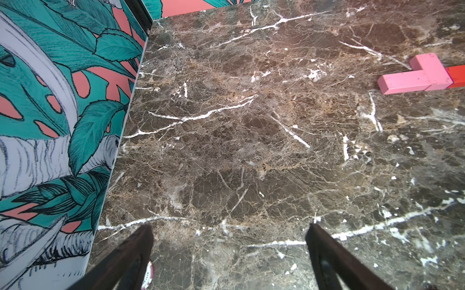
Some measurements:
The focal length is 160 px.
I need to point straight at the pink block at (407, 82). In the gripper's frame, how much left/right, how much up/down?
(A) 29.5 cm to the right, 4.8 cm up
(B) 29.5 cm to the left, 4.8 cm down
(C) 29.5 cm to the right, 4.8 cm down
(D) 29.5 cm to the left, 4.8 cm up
(A)
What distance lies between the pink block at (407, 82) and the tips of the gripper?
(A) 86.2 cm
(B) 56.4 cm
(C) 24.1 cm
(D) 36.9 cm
(D)
